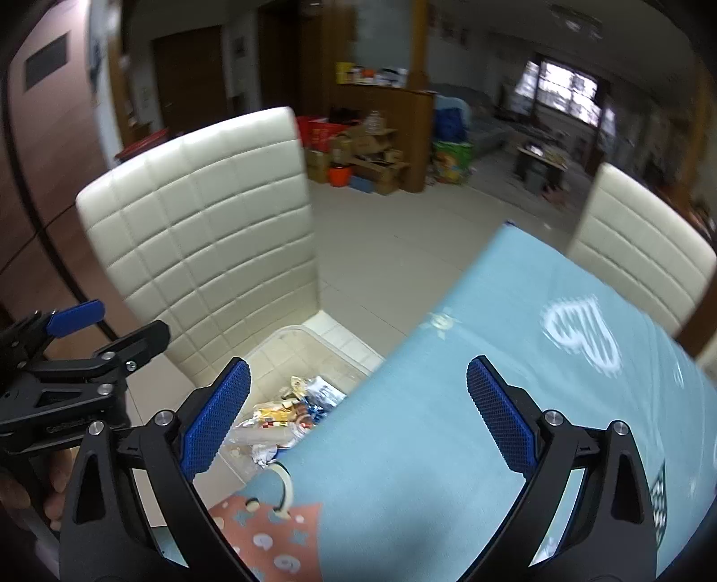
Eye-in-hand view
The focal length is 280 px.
Compute the depth of point (x=540, y=151) in camera coordinates. Give it in metres. -> Roughly 2.39 m.
How far back from point (x=221, y=416) is point (x=567, y=136) along the optical axis? Give it in metres. -> Roughly 3.49 m.
Does point (x=424, y=268) or point (x=490, y=134) sit farther from the camera? -> Point (x=490, y=134).
how far away is point (x=508, y=280) from the camera in this shot
Give it in metres. -> Roughly 0.38 m.
